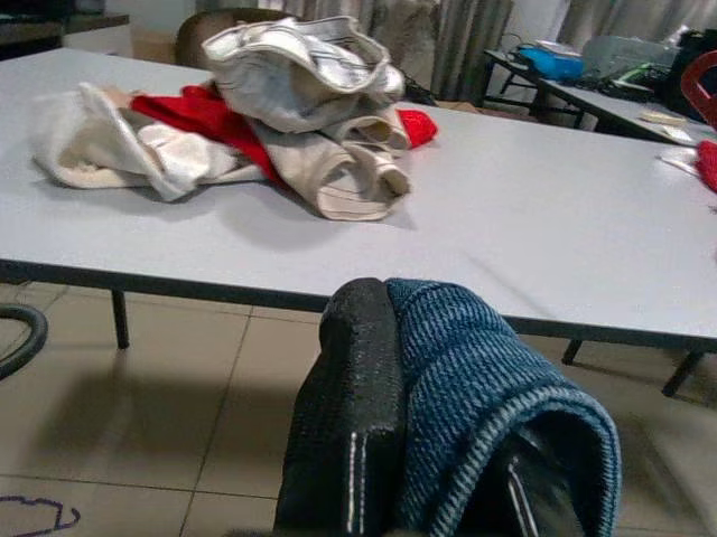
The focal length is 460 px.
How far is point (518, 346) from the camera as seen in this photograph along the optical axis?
6.7 cm

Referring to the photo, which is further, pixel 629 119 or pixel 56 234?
pixel 629 119

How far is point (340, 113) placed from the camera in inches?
18.84

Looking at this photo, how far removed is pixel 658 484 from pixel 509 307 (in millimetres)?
1071

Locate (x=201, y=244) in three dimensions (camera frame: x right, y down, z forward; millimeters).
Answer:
(-126, -21, 349)

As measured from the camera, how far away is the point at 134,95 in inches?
16.82

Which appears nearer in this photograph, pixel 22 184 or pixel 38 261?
pixel 38 261

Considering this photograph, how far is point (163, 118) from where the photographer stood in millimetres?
426

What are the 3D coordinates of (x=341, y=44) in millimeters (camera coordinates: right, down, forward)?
(-34, -303, 610)

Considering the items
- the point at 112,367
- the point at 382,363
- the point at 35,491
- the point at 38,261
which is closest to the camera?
the point at 382,363

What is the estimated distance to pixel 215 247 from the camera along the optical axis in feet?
1.15

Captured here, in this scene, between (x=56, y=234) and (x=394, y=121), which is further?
(x=394, y=121)

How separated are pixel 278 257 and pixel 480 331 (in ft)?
0.96

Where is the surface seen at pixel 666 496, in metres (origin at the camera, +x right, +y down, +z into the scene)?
(0.697, 0.524, 1.081)

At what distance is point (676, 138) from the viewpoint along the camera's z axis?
3.354 ft

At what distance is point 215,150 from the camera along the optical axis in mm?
424

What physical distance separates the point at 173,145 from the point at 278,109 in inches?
3.82

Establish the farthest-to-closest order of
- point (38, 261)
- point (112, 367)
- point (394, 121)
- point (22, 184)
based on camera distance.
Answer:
point (112, 367) > point (394, 121) > point (22, 184) > point (38, 261)

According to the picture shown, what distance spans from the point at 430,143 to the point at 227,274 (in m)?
0.45

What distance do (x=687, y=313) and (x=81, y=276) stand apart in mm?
460

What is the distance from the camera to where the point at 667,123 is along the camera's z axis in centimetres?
118.1

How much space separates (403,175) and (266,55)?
0.15 m

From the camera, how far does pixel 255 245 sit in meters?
0.36
